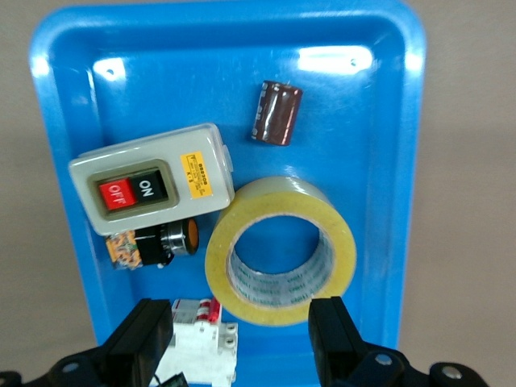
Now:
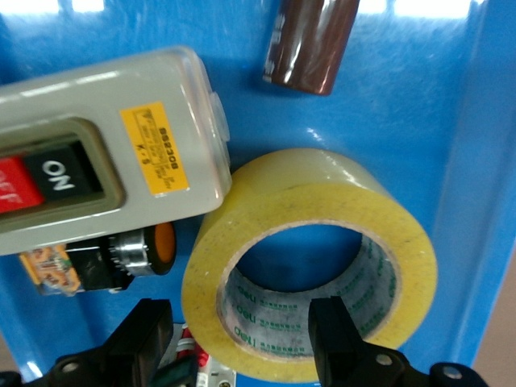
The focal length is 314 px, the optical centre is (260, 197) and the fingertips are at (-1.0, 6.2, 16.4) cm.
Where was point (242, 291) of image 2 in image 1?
[241, 270]
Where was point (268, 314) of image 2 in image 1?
[258, 285]
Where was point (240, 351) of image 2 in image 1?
[240, 301]
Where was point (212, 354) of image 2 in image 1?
[222, 302]
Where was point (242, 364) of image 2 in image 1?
[241, 310]
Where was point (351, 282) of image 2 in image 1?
[313, 263]
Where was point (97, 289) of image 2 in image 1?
[151, 264]
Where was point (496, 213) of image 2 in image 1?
[393, 211]
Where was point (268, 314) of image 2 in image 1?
[258, 284]
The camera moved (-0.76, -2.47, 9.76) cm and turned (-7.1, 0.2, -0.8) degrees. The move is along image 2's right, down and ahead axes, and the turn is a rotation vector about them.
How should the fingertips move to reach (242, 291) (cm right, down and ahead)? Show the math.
In image 1: (241, 270)
Lens distortion: small
Corrected for the turn = (241, 270) rotated by (7.1, -0.2, 0.8) degrees = (240, 230)
Shift in y = 230 - 291 = -61 px
Pixels from centre = 230 - 197 = 33 px
Depth = (focal length * move down - pixels from centre * move ahead) / shift = (314 * (-2.47) - 33 * 9.76) / (-61) = (-775.58 - 322.08) / (-61) = -1097.66 / (-61) = 18.0 cm
Right of the camera = (x - centre x) * depth / focal length = (242 - 260) * 18.0 / 314 = -1.0 cm
Down from the camera = (y - centre y) * depth / focal length = (291 - 197) * 18.0 / 314 = 5.4 cm
From the fingertips = (right, down, depth) - fingertips = (-1.0, 5.4, 18.0) - (-1.0, 6.2, 16.4) = (0.0, -0.8, 1.6) cm
Would the fingertips close on that exact spot? no
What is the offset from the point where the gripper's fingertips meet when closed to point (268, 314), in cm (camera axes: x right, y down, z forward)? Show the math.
In image 1: (258, 285)
Lens distortion: small
Corrected for the turn = (258, 285) rotated by (7.1, -0.2, 0.8) degrees = (256, 244)
Shift in y = 244 - 314 = -70 px
Pixels from centre = 244 - 197 = 47 px
Depth = (focal length * move down - pixels from centre * move ahead) / shift = (314 * (-2.47) - 47 * 9.76) / (-70) = (-775.58 - 458.72) / (-70) = -1234.3 / (-70) = 17.6 cm
Right of the camera = (x - centre x) * depth / focal length = (268 - 260) * 17.6 / 314 = 0.4 cm
Down from the camera = (y - centre y) * depth / focal length = (314 - 197) * 17.6 / 314 = 6.6 cm
From the fingertips = (right, down, depth) - fingertips = (0.4, 6.6, 17.6) - (-1.0, 6.2, 16.4) = (1.4, 0.4, 1.2) cm
Would the fingertips close on that exact spot? maybe
